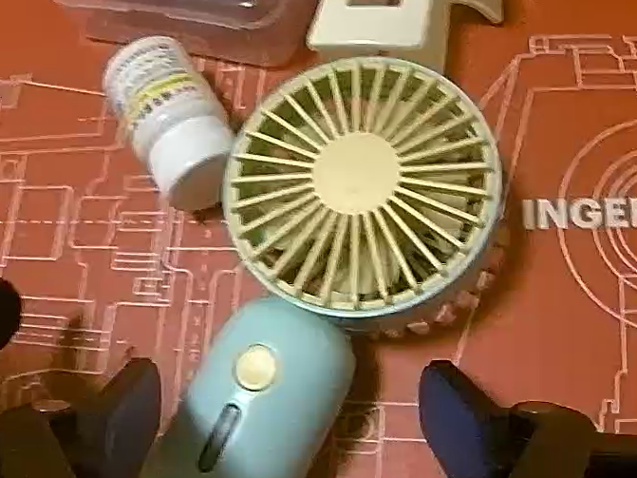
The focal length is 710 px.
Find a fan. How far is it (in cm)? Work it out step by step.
Location: (362, 193)
Edges: (226, 175), (499, 209)
Apparent size = sqrt((499 - 226)^2 + (209 - 175)^2) = 275 px
True size ≈ 6.3 cm
Distance = focal length * true size / apparent size = 710 * 6.3 / 275 = 16.3 cm
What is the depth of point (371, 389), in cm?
17.2
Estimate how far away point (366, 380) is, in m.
0.173
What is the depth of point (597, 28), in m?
0.194
